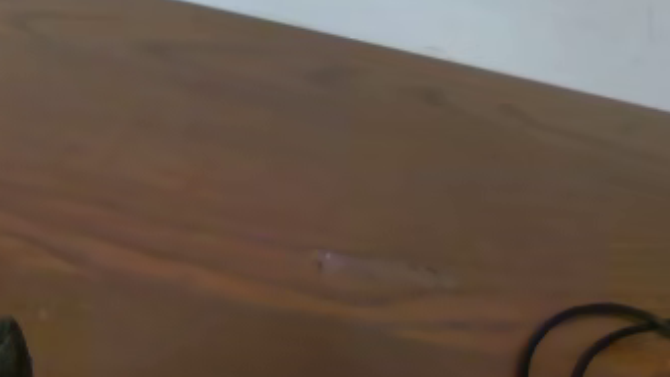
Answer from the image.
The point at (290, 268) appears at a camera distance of 35 centimetres.
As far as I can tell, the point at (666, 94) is 63 centimetres from the camera.
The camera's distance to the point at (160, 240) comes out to 34 centimetres.
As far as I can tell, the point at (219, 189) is 39 centimetres from the camera.
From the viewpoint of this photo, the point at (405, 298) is 35 centimetres away.
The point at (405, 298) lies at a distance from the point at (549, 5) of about 36 centimetres.
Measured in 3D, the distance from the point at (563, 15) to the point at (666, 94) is 14 centimetres.
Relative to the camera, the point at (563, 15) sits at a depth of 59 centimetres.
